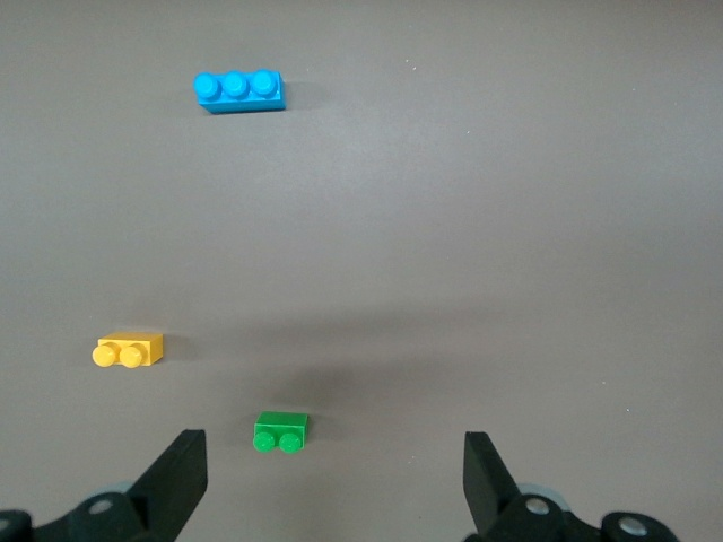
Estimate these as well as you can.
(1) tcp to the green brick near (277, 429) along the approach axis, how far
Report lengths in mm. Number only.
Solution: 365
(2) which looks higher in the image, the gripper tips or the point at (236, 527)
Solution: the gripper tips
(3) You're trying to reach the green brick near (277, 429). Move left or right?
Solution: left
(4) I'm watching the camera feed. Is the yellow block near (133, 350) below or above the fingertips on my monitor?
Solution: above
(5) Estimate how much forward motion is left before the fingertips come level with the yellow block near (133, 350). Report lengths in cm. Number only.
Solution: 34.8
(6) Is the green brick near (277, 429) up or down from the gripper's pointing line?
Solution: down
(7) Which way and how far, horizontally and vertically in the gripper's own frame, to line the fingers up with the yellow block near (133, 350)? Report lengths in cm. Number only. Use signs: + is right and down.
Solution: [-26.5, 5.7]
